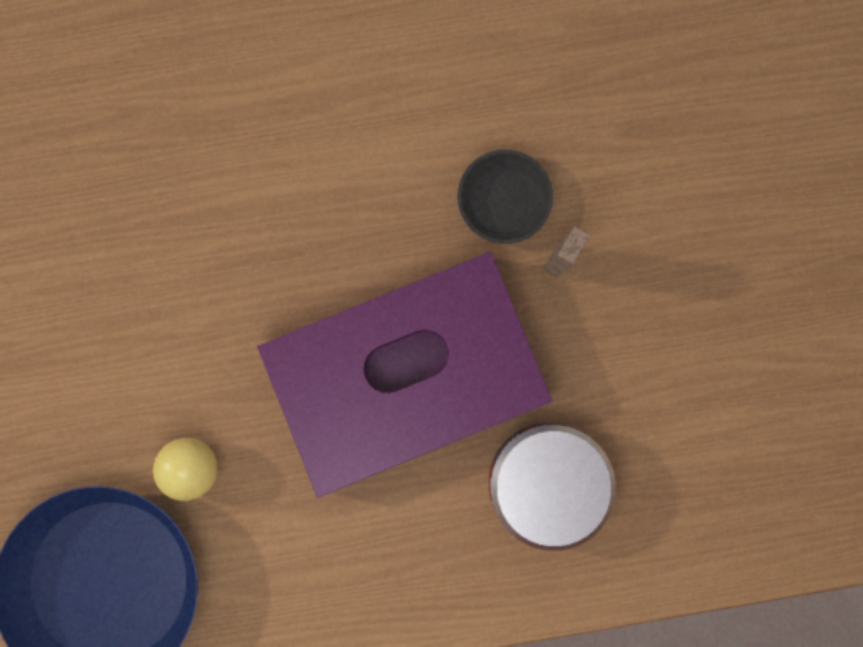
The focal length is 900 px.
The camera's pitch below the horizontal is 87 degrees.
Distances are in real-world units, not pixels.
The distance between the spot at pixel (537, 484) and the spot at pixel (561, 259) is 153 mm.
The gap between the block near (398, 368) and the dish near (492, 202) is 9 mm.
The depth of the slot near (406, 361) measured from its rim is 29 mm.
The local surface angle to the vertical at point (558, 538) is 88 degrees.
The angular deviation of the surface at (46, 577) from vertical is 90 degrees.
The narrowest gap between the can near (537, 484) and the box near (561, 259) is 104 mm.
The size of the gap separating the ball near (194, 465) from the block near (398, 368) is 58 mm.
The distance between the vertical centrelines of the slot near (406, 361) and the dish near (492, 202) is 136 mm.
